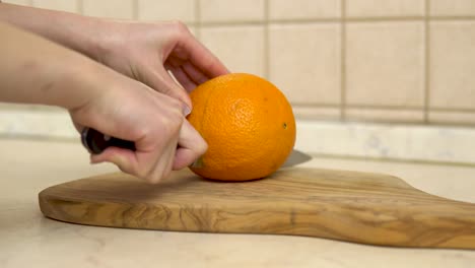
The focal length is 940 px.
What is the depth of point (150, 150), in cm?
67.6
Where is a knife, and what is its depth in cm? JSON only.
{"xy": [106, 142], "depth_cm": 69.6}
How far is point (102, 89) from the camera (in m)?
0.651
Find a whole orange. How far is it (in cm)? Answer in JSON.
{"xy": [242, 127], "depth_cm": 77.3}
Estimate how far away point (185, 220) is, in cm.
71.6
